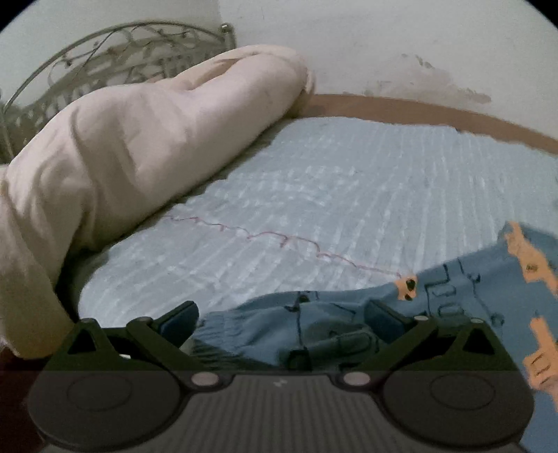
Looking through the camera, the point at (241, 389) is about 54 mm away.
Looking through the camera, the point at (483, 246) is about 181 mm away.
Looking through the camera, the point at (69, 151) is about 182 mm away.
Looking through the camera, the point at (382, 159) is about 358 mm away.
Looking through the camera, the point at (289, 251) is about 223 mm away.
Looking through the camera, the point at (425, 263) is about 180 mm away.
